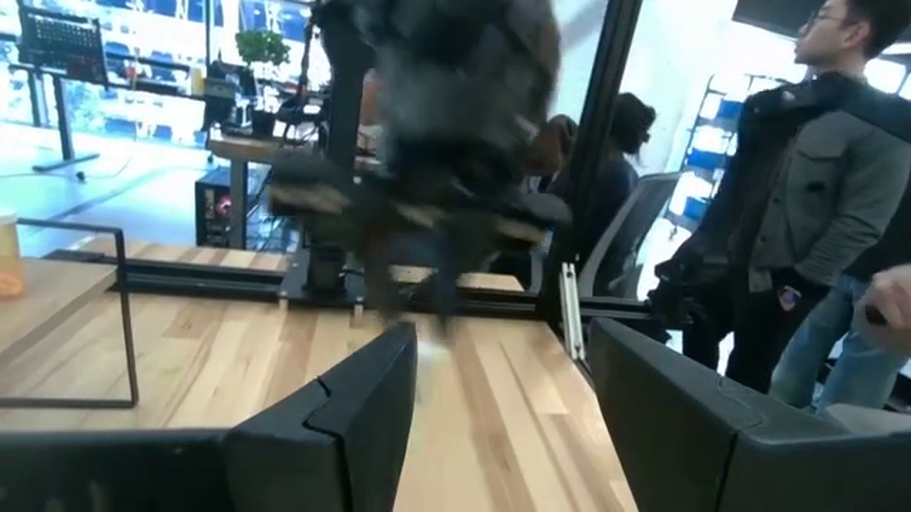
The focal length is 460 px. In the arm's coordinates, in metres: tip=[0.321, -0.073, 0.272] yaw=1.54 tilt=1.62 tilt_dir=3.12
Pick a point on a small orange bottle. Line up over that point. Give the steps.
Small orange bottle: at (10, 258)
Going straight down, the gripper lands: below the picture
Error right in the picture ≈ -0.309 m
Error up in the picture ≈ 0.204 m
Picture right, in the arm's axes = (cos(yaw), sin(yaw)) = (cos(1.54), sin(1.54)) = (0.031, 1.000)
Picture up, in the arm's axes = (-sin(yaw), cos(yaw)) = (-1.000, 0.031)
Move = error right * picture right + error up * picture up = -0.309 * (0.031, 1.000) + 0.204 * (-1.000, 0.031) = (-0.214, -0.303) m
New position = tip + move = (0.321, -0.073) + (-0.214, -0.303) = (0.107, -0.376) m
Length of the move = sqrt((-0.214)^2 + (-0.303)^2) = 0.371 m
Lined up before the move (within 0.02 m)? 0.371 >= 0.02, so no
